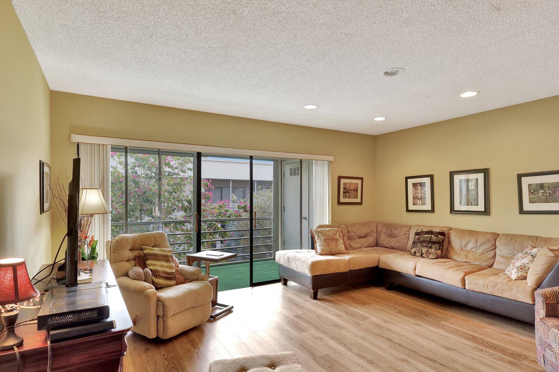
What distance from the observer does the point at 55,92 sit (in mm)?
3672

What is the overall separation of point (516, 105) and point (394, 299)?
9.91 ft

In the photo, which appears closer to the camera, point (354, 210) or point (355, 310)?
point (355, 310)

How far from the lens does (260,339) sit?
120 inches

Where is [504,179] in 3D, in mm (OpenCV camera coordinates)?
(3045, -83, 4381)

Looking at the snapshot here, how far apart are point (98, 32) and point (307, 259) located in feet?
11.5

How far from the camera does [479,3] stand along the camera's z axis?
6.66 ft

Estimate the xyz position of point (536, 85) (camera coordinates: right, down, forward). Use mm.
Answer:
(2748, -1070, 3518)

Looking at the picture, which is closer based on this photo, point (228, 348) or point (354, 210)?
point (228, 348)

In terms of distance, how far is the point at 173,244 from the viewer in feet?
14.4

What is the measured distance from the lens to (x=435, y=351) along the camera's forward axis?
286 centimetres

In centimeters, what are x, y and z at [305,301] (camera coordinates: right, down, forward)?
(35, 157, 427)

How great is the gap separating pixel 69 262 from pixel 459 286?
4.04 meters

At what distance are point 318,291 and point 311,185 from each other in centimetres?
185

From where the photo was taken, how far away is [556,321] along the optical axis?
2.39 meters

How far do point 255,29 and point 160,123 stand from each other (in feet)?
8.08

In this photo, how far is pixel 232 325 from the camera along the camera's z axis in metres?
3.41

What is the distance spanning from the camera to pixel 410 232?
526 cm

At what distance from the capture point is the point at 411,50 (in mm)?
2656

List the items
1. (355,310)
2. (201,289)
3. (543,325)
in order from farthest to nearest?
(355,310), (201,289), (543,325)

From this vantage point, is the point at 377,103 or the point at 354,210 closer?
the point at 377,103

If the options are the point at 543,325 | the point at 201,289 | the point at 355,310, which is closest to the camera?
the point at 543,325

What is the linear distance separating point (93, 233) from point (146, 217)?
639 millimetres
